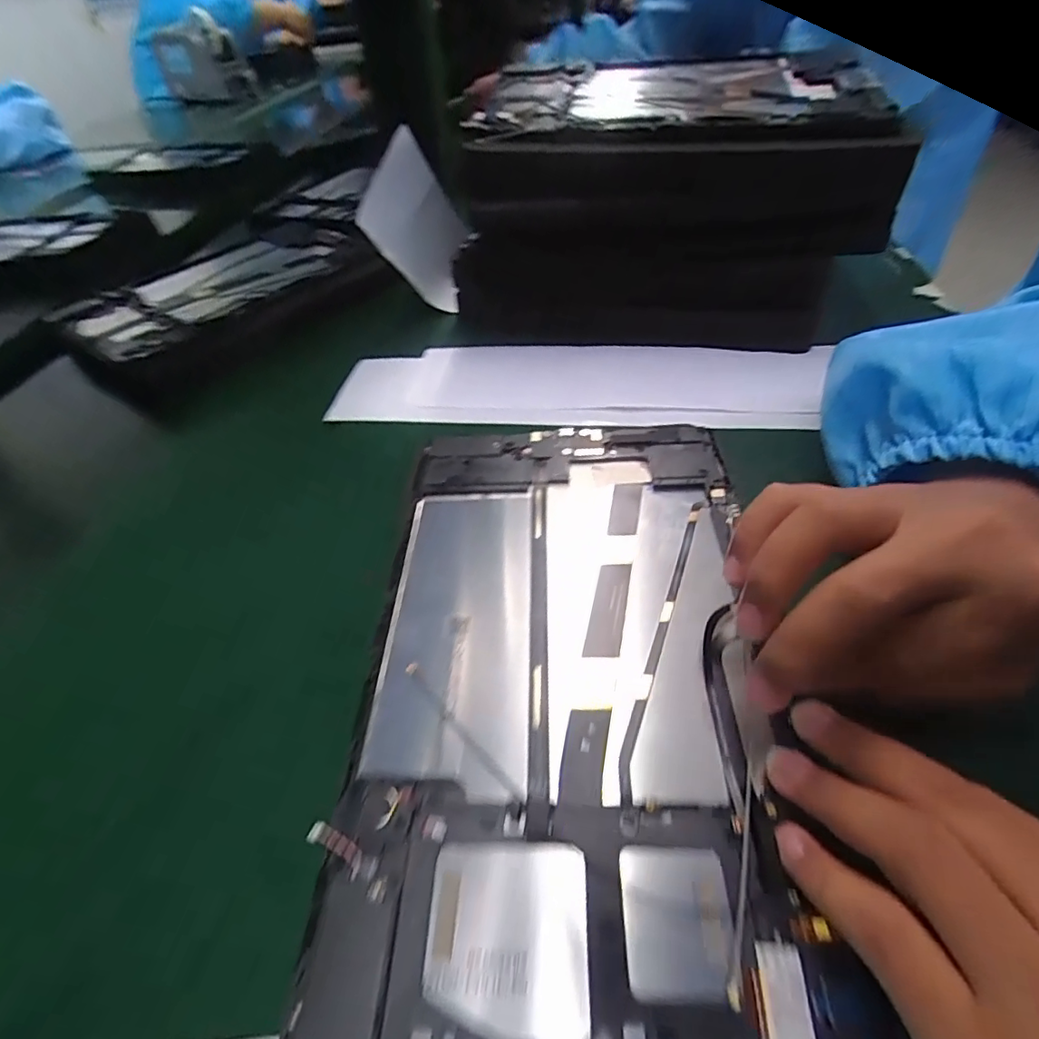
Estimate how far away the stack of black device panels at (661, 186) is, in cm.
38.0
